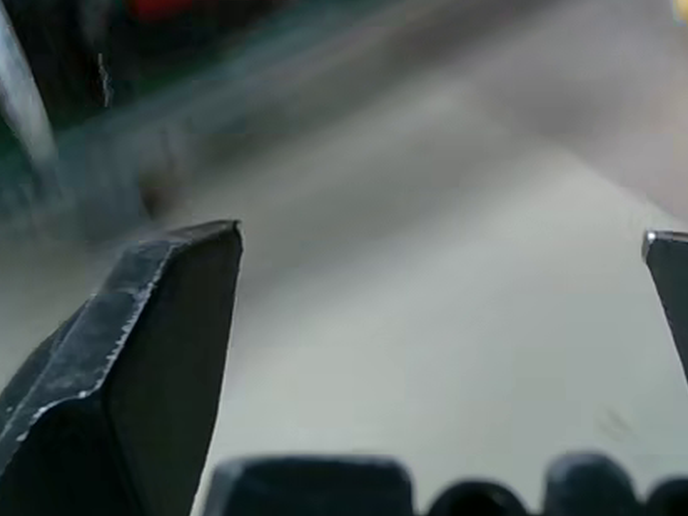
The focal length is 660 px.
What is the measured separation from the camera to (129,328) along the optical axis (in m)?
0.07

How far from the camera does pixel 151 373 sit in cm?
6.9

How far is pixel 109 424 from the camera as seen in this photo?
0.06 m

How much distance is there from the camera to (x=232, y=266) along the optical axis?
0.339ft
